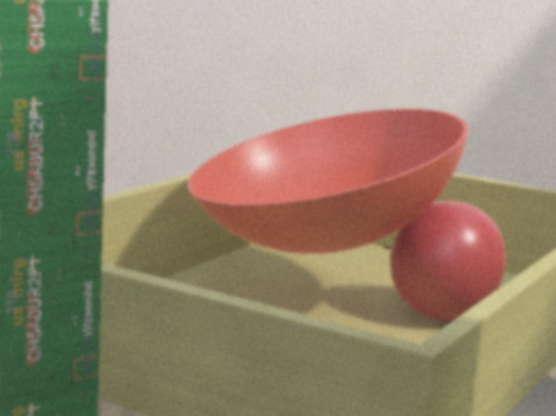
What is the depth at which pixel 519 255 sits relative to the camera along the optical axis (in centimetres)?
87.7

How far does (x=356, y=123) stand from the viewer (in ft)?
2.73

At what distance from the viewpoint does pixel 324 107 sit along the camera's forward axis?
1.18m

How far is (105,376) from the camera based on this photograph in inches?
23.66

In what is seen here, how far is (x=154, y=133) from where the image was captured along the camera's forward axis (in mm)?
1191

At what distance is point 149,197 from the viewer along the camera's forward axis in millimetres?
781

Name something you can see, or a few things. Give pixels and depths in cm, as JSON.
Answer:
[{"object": "bowl", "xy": [332, 169], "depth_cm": 83.0}]

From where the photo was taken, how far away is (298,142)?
83.7 centimetres

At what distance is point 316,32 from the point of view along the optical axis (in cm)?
116.2
